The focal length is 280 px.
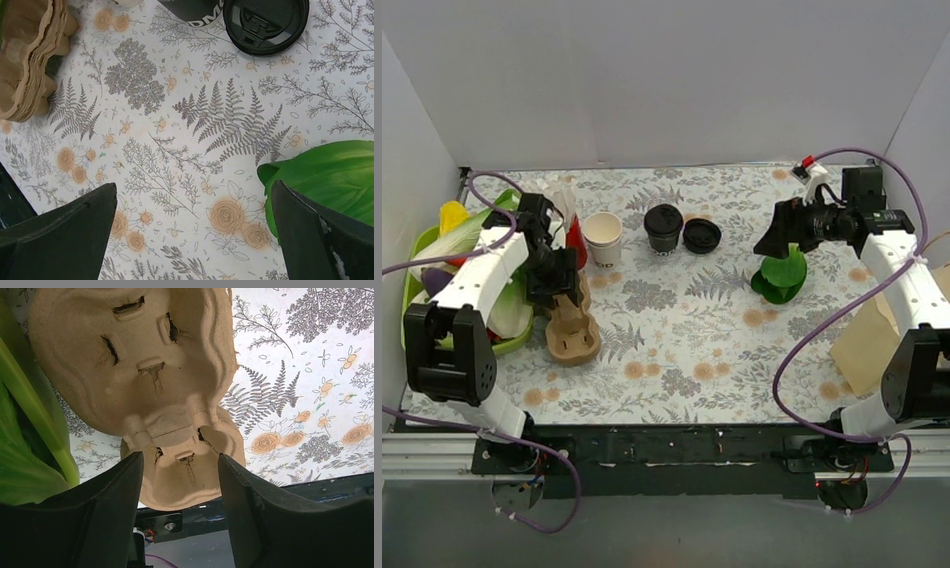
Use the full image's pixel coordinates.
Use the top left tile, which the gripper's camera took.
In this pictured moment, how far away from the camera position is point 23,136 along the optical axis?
1.703 feet

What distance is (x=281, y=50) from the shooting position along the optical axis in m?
0.308

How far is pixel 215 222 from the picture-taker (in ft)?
1.116

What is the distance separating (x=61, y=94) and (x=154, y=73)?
0.614 feet

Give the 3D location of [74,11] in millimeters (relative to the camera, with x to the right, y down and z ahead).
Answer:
(-195, -223, 494)

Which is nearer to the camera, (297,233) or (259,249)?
(297,233)

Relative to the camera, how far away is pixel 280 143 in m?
0.317

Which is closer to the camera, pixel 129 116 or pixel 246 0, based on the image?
pixel 246 0

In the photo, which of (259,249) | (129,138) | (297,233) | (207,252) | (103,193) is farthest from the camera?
(129,138)

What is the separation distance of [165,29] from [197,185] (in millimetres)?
228

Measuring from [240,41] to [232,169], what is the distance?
0.490ft

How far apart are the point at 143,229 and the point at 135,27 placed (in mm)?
301

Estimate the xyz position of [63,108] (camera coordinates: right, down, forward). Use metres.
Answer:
(-0.211, -0.052, 0.480)

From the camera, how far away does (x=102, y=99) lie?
1.457 feet

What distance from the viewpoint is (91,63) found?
0.463 m

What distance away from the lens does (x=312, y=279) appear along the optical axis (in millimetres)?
93

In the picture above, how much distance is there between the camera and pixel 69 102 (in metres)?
0.475
